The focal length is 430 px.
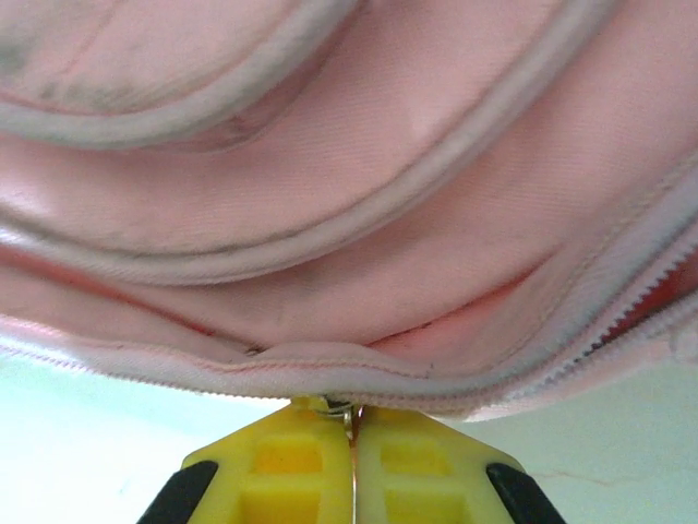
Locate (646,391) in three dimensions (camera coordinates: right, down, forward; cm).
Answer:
(9.4, 4.0, 13.3)

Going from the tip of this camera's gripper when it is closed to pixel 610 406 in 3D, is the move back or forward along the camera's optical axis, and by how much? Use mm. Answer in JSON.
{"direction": "forward", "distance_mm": 40}

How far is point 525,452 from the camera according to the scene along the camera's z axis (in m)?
0.137

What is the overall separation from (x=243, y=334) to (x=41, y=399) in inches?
5.14

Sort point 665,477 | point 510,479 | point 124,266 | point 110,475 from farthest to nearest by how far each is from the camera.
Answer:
point 110,475 → point 665,477 → point 124,266 → point 510,479

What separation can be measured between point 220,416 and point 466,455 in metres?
0.112

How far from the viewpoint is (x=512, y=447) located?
13.8cm

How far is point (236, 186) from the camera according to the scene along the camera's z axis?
8.7cm

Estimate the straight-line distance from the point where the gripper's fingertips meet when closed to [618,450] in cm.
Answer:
9.6

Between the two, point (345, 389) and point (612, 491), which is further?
point (612, 491)

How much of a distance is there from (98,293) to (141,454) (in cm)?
9.8

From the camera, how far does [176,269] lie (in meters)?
0.089

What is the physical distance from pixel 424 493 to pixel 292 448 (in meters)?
0.024

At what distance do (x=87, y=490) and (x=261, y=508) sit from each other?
145 millimetres

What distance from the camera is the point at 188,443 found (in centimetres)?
15.7

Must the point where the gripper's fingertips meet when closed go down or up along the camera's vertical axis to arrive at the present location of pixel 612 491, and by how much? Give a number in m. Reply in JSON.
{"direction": "down", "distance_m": 0.038}

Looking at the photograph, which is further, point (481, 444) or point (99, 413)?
point (99, 413)

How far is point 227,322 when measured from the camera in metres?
0.093

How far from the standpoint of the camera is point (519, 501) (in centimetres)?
5.5

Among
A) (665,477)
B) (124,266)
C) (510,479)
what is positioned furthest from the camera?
(665,477)

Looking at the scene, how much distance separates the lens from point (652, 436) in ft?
0.432

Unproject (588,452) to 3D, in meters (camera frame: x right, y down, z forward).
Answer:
(0.076, 0.060, 0.134)

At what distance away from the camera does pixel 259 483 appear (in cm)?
5.9

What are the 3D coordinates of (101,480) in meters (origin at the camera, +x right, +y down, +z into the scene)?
(-0.094, 0.084, 0.162)

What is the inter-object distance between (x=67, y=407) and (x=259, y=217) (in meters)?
0.139

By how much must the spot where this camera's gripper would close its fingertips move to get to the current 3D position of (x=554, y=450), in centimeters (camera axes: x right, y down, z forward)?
(6.5, 2.7, 4.2)
